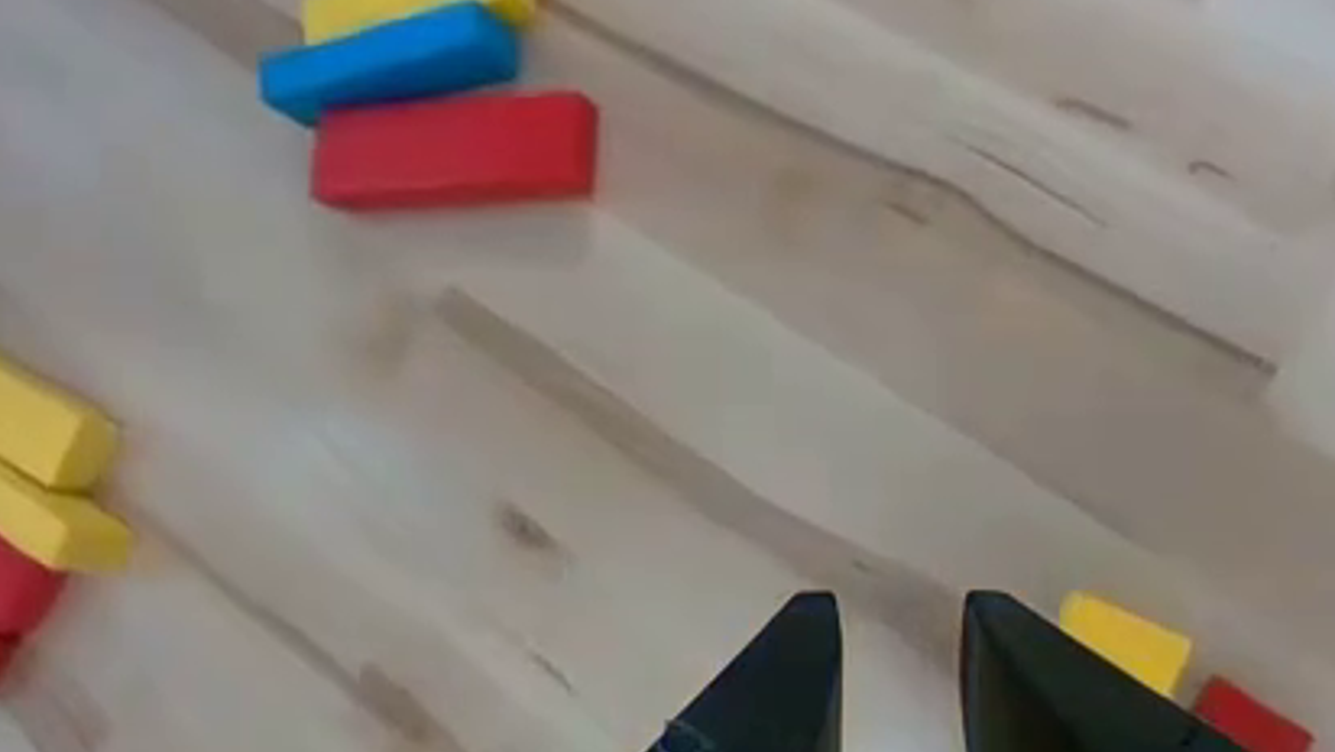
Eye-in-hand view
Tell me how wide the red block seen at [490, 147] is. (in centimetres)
3.2 cm
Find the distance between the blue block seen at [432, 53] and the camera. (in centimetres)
Approximately 31.3 cm.
